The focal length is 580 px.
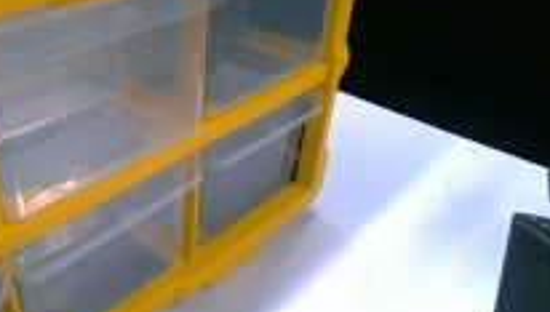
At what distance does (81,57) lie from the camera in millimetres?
219

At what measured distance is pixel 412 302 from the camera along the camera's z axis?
386 millimetres

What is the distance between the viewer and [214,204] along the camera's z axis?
354 millimetres

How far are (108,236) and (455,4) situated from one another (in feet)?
3.884

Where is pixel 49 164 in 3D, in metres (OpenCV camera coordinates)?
(-0.091, 0.003, 0.223)

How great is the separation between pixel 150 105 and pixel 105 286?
104mm

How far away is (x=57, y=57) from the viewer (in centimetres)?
20.2

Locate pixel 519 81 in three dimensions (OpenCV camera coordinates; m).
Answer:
(0.478, -0.145, 1.291)

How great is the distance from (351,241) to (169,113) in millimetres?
205

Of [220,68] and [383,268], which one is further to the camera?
[383,268]

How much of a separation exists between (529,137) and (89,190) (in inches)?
48.39

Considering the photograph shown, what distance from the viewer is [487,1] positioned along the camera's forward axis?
4.162ft

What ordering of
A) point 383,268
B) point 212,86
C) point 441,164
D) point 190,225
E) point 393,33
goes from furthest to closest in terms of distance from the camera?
point 393,33 > point 441,164 > point 383,268 > point 190,225 > point 212,86

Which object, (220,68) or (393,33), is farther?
(393,33)

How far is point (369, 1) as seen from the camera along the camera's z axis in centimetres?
139.9

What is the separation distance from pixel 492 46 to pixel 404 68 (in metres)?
0.191

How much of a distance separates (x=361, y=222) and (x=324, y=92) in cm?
11.1

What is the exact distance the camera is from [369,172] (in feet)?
1.678

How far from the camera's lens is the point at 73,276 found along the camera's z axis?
0.878 ft

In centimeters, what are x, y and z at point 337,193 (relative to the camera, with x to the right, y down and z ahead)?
(4.7, 3.1, 47.8)

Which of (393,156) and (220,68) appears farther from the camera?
(393,156)

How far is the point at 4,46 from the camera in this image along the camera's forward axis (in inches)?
7.25

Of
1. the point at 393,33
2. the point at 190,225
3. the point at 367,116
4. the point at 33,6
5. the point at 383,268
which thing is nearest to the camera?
the point at 33,6
